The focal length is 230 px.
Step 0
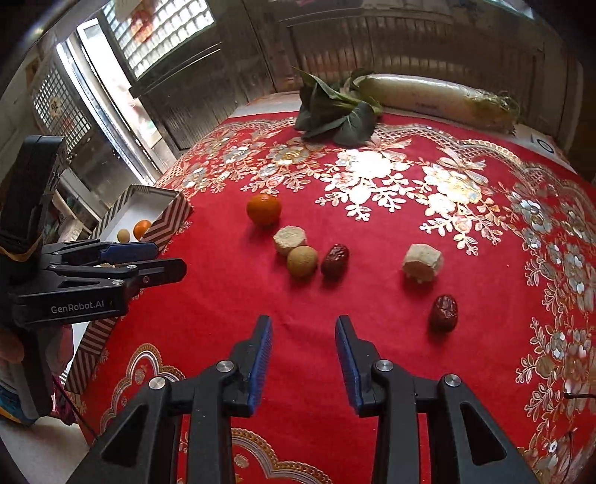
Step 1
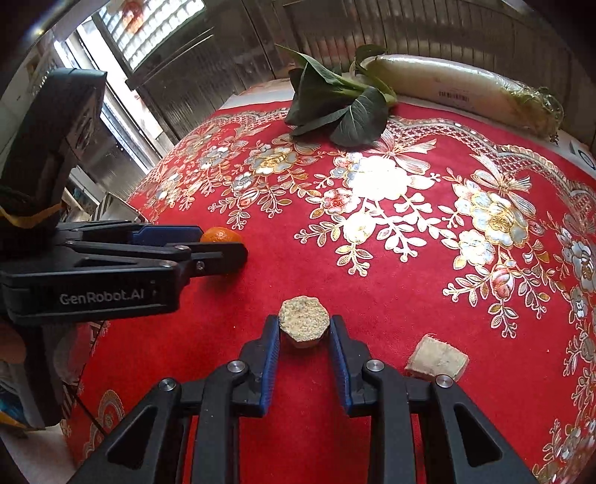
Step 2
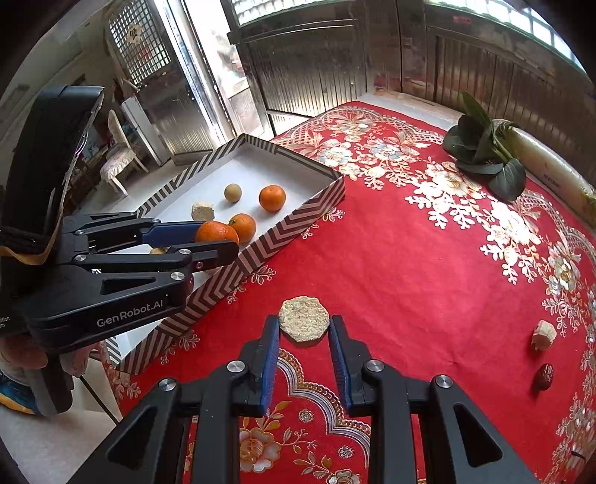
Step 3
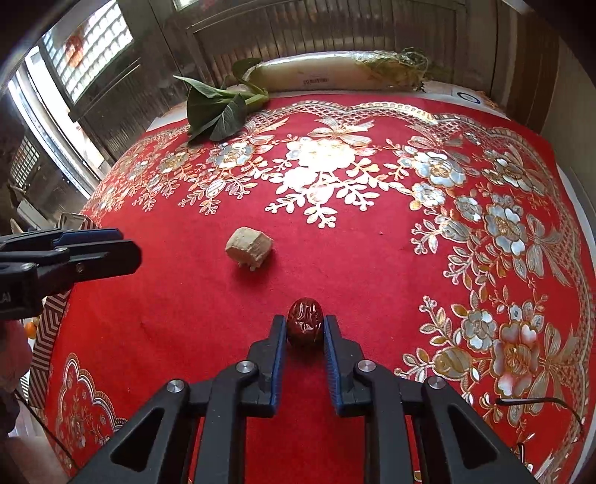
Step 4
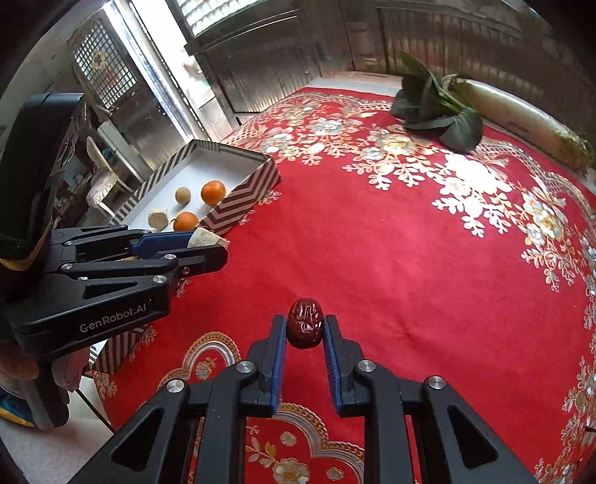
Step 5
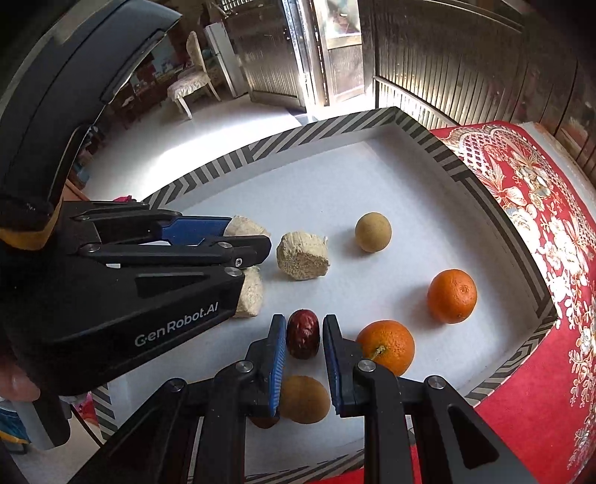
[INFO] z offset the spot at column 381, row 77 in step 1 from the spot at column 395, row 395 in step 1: 6 in.
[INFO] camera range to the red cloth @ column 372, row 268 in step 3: 6 in.
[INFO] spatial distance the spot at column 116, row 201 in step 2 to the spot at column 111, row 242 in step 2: 120 in.
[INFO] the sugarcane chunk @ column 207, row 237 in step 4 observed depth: 6 in.
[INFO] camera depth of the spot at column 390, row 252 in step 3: 6 in.
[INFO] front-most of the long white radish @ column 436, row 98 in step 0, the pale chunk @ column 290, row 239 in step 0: The pale chunk.
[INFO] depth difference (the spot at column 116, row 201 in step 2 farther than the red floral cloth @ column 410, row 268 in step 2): 75 in.
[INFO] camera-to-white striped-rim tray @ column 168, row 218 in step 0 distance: 10 in.
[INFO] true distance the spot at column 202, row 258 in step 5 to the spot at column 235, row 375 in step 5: 2 in.
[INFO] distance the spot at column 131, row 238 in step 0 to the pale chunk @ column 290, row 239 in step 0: 11 in.
